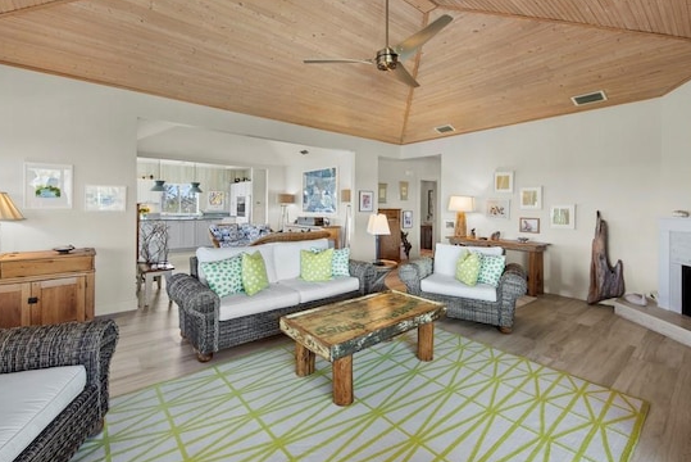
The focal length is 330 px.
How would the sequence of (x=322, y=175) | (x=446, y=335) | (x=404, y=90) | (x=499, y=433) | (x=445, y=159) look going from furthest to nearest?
(x=322, y=175), (x=445, y=159), (x=404, y=90), (x=446, y=335), (x=499, y=433)

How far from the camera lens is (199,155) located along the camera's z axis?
781 centimetres

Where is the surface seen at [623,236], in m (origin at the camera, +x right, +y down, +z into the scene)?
(3.89, 0.07, 4.47)

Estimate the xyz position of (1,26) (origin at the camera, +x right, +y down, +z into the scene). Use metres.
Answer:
(-3.21, -1.92, 3.03)

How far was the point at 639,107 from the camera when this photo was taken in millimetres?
4183

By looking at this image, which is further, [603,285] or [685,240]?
[603,285]

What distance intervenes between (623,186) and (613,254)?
965 millimetres

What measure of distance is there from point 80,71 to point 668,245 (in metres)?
7.12

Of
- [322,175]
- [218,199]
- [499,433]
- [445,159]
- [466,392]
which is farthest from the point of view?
[218,199]

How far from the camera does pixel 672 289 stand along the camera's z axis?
3732 mm

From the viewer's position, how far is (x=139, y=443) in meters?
2.01

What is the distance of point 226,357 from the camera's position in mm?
3069

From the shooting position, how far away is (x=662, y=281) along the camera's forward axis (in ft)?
12.6

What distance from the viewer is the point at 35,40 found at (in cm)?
323

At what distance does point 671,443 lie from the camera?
1947 mm

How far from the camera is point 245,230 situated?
762cm

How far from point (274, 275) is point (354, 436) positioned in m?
2.16

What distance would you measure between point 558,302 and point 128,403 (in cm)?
517

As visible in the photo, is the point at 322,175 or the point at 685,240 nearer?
the point at 685,240

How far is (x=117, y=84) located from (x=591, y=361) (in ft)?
19.5

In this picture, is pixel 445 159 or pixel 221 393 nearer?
pixel 221 393

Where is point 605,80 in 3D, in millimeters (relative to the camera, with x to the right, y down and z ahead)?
(3328, -1930, 3984)

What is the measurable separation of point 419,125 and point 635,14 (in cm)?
370
